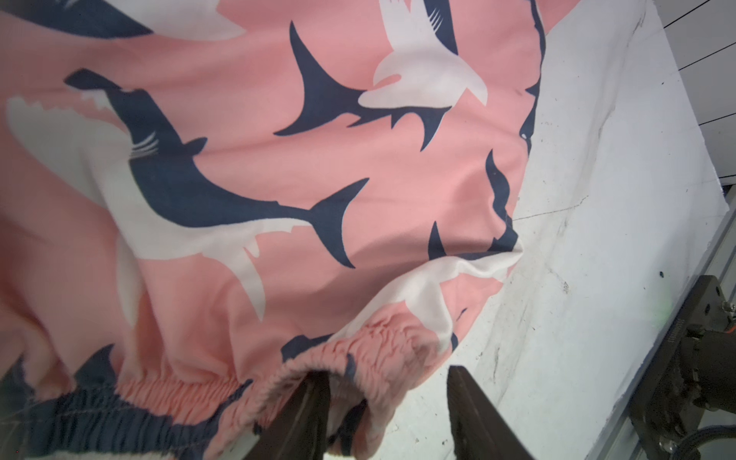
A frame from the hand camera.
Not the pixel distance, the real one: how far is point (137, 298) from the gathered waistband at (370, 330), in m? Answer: 0.078 metres
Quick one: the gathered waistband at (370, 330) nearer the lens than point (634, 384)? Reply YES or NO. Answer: YES
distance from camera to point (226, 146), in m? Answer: 0.102 metres
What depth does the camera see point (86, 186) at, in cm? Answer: 8.5 centimetres
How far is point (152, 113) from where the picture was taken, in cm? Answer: 9.4 centimetres
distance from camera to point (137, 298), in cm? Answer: 8.5 centimetres
